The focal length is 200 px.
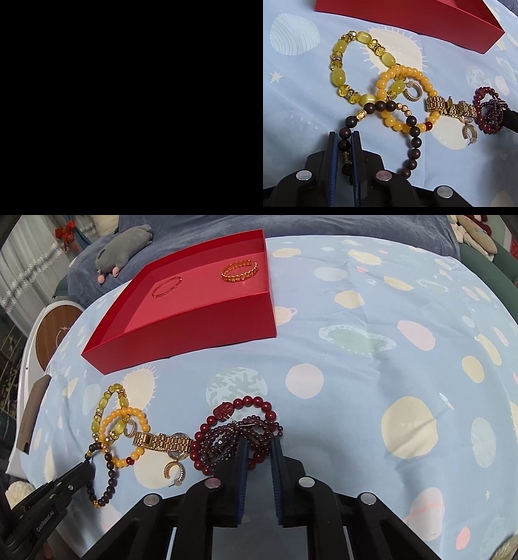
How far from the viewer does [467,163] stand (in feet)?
0.543

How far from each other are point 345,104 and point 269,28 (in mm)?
95

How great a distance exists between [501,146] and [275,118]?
8.74 inches

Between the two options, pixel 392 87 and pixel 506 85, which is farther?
pixel 506 85

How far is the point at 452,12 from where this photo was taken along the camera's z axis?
0.635 ft

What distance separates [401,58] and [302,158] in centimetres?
12.6

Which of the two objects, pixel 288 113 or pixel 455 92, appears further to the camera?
pixel 455 92

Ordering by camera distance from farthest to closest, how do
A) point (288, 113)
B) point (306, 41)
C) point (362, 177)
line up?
1. point (306, 41)
2. point (288, 113)
3. point (362, 177)

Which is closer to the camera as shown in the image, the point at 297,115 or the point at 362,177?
the point at 362,177

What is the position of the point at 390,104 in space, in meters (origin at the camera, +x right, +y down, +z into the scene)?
(0.000, 0.001, 0.146)

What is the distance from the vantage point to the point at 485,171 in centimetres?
17.1

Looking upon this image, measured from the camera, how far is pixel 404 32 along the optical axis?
0.207 metres

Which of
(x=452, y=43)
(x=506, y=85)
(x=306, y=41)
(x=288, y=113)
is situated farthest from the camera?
(x=506, y=85)

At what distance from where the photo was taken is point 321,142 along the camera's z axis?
0.120m

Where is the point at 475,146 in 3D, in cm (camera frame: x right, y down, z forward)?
(8.5, 4.3, 17.9)

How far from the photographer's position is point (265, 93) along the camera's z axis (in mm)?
115

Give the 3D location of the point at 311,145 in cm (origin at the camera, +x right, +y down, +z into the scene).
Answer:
(-4.9, 2.8, 11.6)

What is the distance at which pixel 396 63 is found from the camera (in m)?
0.174

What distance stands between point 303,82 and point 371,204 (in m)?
0.102

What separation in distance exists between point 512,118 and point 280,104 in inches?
8.71

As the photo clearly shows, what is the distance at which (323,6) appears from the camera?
166 mm

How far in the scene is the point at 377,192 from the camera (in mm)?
74

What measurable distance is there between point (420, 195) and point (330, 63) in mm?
120
